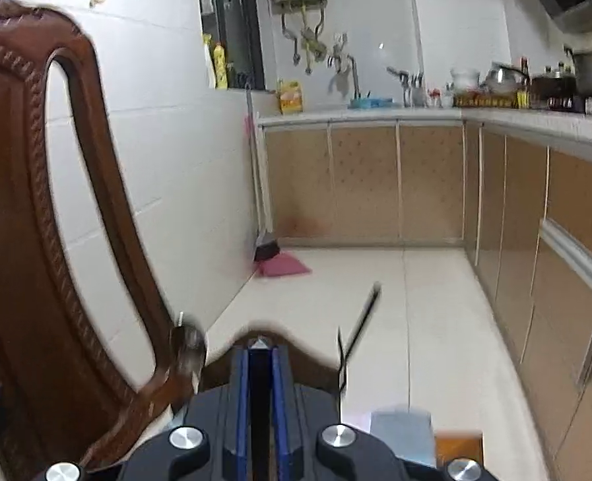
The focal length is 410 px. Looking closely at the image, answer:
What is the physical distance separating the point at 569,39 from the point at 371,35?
1.301m

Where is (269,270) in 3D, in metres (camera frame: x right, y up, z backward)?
(-0.135, -0.152, -2.083)

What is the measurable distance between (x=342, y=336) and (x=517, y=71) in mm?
1260

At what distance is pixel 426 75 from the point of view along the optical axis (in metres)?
2.133

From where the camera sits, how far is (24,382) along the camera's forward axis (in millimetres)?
293

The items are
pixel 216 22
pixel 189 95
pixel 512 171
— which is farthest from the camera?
pixel 216 22

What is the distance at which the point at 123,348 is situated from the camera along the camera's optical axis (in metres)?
1.054

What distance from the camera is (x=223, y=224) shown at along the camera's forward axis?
68.97 inches

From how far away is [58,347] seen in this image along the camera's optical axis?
34.2cm

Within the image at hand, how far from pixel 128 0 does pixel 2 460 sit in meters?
1.247

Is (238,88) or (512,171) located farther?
(238,88)

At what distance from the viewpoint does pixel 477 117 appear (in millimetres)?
1654

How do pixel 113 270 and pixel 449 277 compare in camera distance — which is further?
pixel 449 277

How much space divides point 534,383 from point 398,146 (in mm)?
1492

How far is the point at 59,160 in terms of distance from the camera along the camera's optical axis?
2.714ft

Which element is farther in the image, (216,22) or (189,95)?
(216,22)

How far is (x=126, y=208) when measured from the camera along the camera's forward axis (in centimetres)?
46.1

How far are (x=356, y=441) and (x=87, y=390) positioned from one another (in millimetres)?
389

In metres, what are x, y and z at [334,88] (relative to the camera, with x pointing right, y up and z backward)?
(0.270, 1.008, -2.568)

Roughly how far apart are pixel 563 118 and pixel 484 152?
89.4 cm

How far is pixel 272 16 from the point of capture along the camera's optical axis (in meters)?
2.477

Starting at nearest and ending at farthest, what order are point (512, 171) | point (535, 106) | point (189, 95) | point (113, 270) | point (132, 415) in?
point (132, 415)
point (113, 270)
point (512, 171)
point (189, 95)
point (535, 106)

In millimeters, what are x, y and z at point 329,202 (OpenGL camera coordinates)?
(195, 221, -2338)
